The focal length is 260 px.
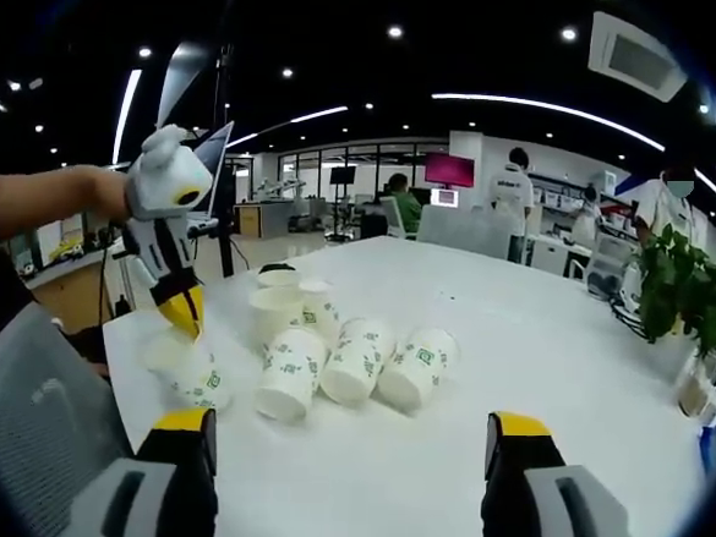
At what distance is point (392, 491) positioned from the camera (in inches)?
5.94

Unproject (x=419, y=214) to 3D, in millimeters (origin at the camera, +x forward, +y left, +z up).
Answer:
(2353, -574, 510)

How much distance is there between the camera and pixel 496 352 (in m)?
0.352

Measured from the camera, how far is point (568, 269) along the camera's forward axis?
2.016m

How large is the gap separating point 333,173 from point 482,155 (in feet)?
9.250

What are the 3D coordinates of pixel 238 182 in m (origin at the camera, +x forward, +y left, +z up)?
(5.090, 2.627, 1.948)

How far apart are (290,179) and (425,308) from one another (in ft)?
18.407

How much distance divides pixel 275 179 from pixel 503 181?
475.2 cm

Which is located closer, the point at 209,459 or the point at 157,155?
the point at 209,459

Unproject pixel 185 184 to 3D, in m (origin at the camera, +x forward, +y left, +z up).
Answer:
(0.183, 0.151, 0.078)

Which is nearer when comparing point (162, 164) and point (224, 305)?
point (162, 164)

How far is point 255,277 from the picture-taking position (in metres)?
0.643

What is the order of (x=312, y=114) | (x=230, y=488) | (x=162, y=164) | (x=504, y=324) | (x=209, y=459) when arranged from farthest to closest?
(x=312, y=114)
(x=504, y=324)
(x=162, y=164)
(x=230, y=488)
(x=209, y=459)

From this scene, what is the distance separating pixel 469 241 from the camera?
1048 mm

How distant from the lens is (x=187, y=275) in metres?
0.227

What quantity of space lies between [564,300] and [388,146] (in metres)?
5.375

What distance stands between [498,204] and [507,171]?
0.331 m

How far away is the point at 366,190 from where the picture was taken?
5441 millimetres

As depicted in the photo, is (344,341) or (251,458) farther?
(344,341)

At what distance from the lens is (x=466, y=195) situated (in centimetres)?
416.0

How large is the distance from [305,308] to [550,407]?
14.11 inches

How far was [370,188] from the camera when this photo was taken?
542.5cm

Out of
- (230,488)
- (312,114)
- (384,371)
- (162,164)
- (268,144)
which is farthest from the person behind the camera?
(268,144)
